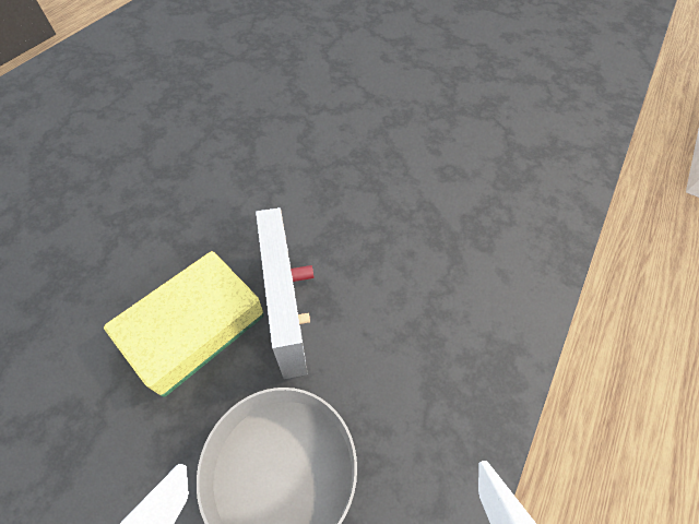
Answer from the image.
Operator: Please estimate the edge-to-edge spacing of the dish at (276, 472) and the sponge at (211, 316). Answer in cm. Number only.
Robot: 6
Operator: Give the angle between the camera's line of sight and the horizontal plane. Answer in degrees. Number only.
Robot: 59
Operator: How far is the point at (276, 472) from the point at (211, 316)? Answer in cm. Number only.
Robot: 13
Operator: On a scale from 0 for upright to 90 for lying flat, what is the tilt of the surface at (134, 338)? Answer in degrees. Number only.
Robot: 90
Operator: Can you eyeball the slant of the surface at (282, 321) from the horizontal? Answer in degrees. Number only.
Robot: 0
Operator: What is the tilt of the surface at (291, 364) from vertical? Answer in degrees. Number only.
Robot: 0
